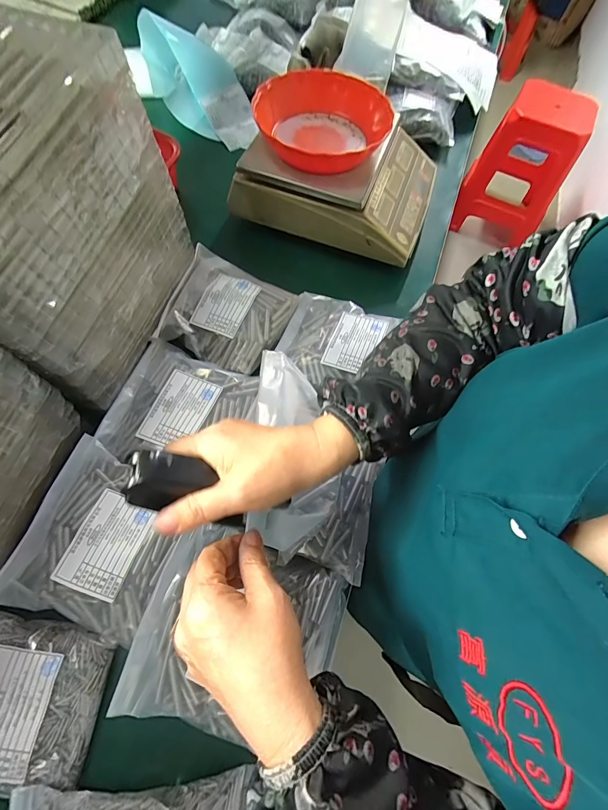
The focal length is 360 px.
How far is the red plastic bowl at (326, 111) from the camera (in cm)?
57.0
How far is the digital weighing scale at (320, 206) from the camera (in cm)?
64.0
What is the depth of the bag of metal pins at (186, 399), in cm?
46.9
